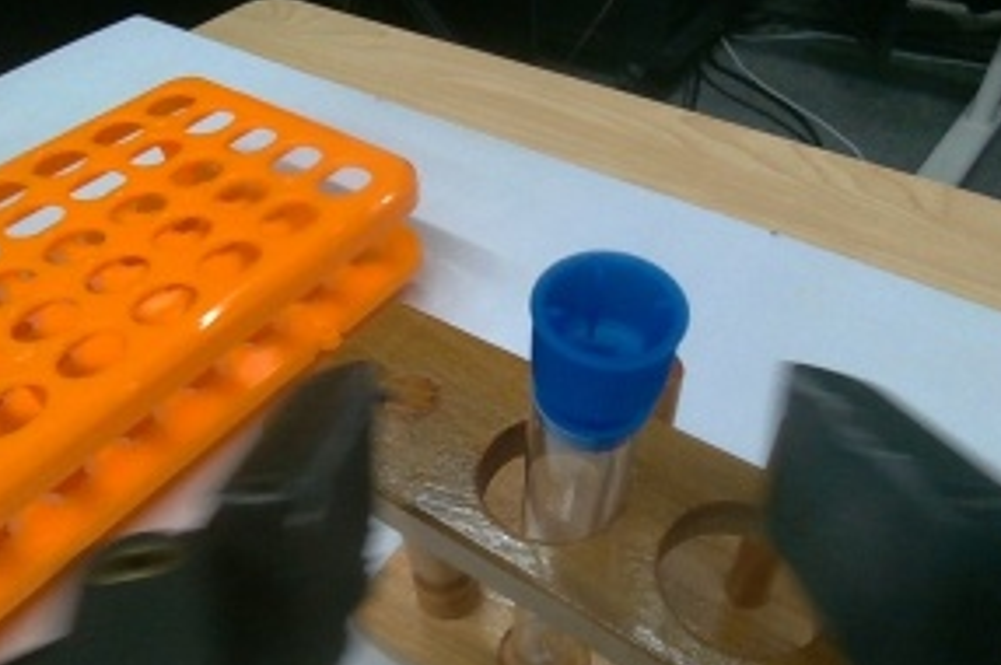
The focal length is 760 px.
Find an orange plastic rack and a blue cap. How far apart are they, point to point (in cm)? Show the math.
Orange plastic rack: at (19, 351), depth: about 19.2 cm
Blue cap: at (610, 313), depth: about 8.2 cm
Difference in the image plane: about 13.3 cm
Depth difference = 19.2 - 8.2 = 11.0 cm
Distance = sqrt(difference in the image plane^2 + depth difference^2) = sqrt(13.3^2 + 11.0^2) = 17.3 cm
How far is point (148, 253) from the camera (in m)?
0.216
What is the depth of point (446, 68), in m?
0.427
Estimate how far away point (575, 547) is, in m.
0.104
